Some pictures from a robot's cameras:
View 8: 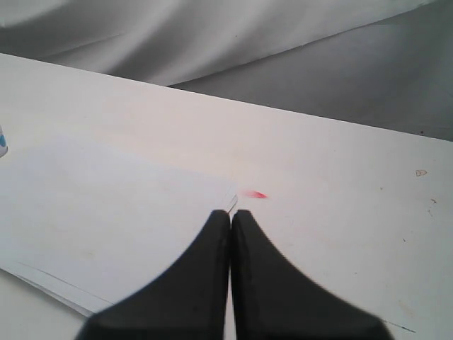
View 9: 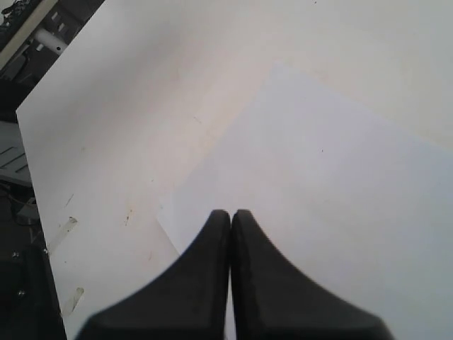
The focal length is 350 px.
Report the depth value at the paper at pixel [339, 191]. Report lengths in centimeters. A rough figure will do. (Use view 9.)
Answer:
31 cm
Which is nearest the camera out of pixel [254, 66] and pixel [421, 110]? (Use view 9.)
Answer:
pixel [421, 110]
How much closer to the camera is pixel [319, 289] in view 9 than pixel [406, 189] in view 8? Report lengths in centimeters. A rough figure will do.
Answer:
42 cm
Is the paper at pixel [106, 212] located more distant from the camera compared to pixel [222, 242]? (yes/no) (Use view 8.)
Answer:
yes
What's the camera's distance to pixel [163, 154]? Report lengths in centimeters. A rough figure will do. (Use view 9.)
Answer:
47 cm
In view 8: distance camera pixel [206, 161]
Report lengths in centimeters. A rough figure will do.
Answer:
54 cm
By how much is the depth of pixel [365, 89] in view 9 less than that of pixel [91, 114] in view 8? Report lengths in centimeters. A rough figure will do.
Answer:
34 cm
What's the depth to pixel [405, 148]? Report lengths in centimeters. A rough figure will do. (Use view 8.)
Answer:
60 cm
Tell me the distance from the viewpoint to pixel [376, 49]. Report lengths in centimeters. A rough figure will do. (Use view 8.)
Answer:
87 cm
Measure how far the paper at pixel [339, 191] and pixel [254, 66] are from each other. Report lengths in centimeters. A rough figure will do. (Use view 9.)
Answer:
21 cm
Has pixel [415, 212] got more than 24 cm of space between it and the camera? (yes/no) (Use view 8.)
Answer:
yes
